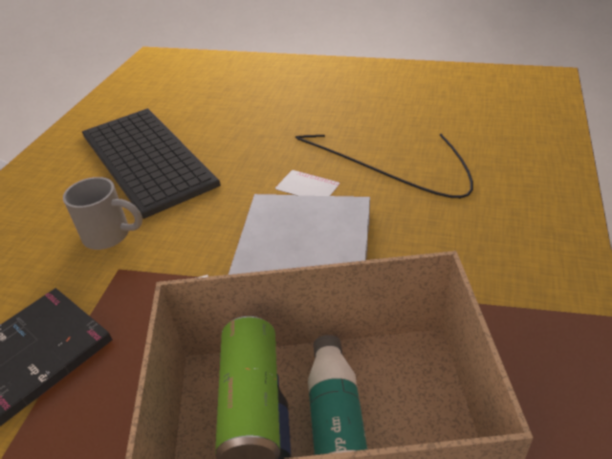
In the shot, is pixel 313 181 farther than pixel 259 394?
Yes

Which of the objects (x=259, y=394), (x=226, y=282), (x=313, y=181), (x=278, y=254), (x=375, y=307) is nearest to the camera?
(x=259, y=394)

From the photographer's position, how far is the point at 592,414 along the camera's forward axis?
1.779ft

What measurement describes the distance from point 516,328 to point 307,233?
0.282 m

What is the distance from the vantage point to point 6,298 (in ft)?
2.370

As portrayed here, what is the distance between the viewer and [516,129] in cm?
93.8

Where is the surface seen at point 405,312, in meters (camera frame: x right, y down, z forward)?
(0.109, 0.090, 0.605)

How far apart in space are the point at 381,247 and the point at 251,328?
0.906ft

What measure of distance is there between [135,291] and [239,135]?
1.257 ft

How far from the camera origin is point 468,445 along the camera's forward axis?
40.4 cm

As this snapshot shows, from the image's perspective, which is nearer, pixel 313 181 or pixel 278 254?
pixel 278 254

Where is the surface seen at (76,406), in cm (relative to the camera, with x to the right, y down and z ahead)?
(-24.3, 18.8, 59.0)

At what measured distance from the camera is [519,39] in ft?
8.650

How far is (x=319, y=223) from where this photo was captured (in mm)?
755

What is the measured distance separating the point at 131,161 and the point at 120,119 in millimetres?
153

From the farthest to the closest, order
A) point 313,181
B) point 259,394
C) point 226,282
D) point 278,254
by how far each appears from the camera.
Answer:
point 313,181 → point 278,254 → point 226,282 → point 259,394

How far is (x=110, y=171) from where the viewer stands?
35.81 inches

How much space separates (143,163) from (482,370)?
63.5 centimetres

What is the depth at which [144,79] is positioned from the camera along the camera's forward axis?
118.7 cm

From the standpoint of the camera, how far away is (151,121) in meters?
1.012

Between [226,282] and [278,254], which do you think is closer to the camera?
[226,282]

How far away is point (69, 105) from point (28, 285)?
1.946 metres

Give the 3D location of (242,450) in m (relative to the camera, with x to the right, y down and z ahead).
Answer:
(-0.051, 0.178, 0.446)
